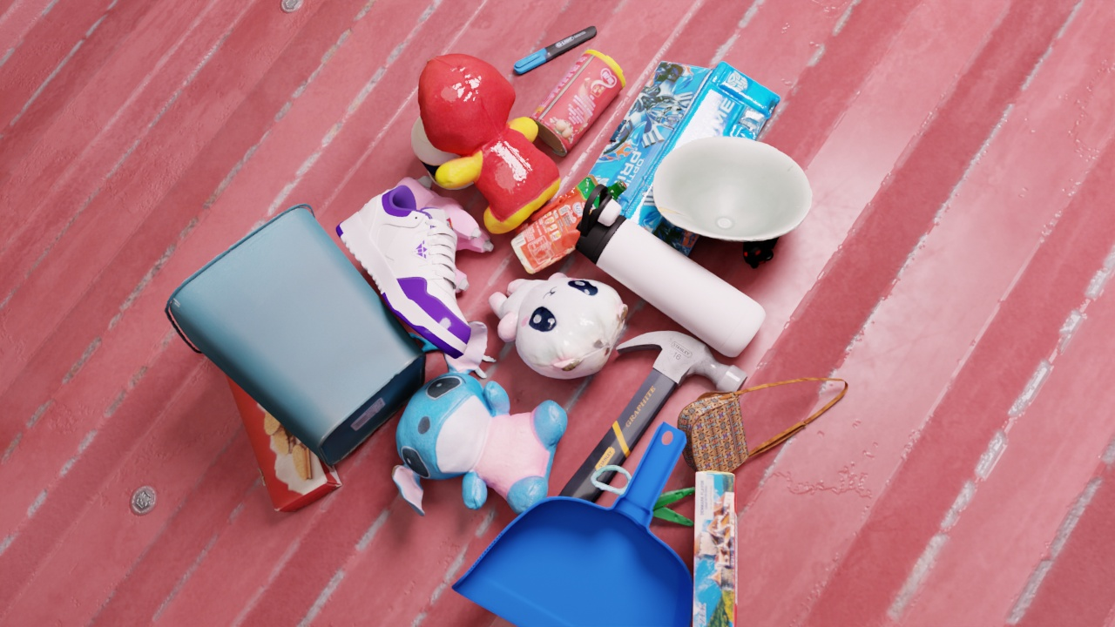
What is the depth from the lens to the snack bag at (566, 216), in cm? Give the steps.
Opposite edges: (519, 262), (623, 182)
Actual span parallel to the image plane ≈ 15.8 cm
Span in the image = sqrt((623 - 519)^2 + (262 - 182)^2) = 131 px
Focal length ≈ 800 px
Depth = focal length * actual span / span in the image = 800 * 15.8 / 131 = 96.5 cm
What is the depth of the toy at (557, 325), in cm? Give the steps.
Opposite edges: (491, 308), (627, 308)
Actual span parallel to the image plane ≈ 15.8 cm
Span in the image = 627 - 491 = 136 px
Depth = focal length * actual span / span in the image = 800 * 15.8 / 136 = 92.9 cm
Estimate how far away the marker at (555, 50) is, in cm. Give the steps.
Opposite edges: (513, 70), (596, 29)
Actual span parallel to the image plane ≈ 12.5 cm
Span in the image = sqrt((596 - 513)^2 + (70 - 29)^2) = 93 px
Depth = focal length * actual span / span in the image = 800 * 12.5 / 93 = 107.5 cm
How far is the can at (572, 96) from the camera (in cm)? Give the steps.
Opposite edges: (614, 59), (543, 142)
Actual span parallel to the image plane ≈ 13.8 cm
Span in the image = sqrt((614 - 543)^2 + (142 - 59)^2) = 109 px
Depth = focal length * actual span / span in the image = 800 * 13.8 / 109 = 101.3 cm
